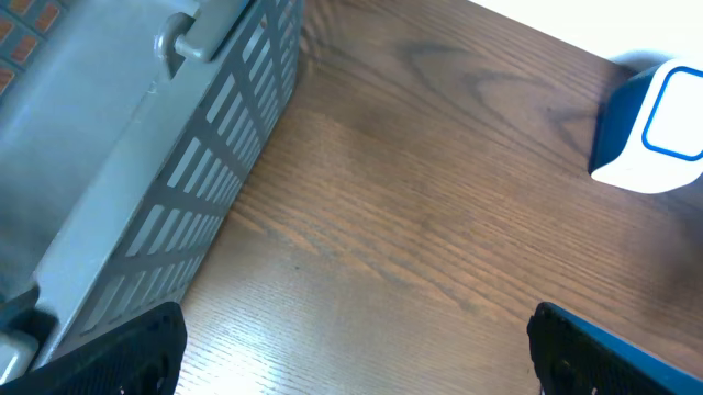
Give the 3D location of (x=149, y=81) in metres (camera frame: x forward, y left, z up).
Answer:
(0.382, 0.221, 0.126)

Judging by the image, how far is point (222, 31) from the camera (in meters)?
0.159

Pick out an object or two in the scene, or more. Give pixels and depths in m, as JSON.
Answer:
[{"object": "scanner", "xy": [657, 125], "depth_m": 0.355}]

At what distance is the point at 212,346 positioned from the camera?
1.168 feet

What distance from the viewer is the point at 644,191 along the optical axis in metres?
0.410

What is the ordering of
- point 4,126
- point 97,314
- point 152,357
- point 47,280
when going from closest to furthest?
point 152,357, point 47,280, point 97,314, point 4,126

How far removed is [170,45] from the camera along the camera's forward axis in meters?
0.155

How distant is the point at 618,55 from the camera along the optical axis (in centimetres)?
43.1

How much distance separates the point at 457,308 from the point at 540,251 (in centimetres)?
11.7

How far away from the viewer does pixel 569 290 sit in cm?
39.8

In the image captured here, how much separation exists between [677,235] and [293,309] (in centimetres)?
45.5

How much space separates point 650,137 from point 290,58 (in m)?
0.363

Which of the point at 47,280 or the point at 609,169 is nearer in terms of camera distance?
the point at 47,280

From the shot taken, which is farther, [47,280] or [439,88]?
[439,88]

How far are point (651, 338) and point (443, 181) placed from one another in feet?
0.971

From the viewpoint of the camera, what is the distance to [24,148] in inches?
14.17

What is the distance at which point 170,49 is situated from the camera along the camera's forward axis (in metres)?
0.156

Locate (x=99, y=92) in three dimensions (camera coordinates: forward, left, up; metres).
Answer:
(0.375, 0.271, 0.112)
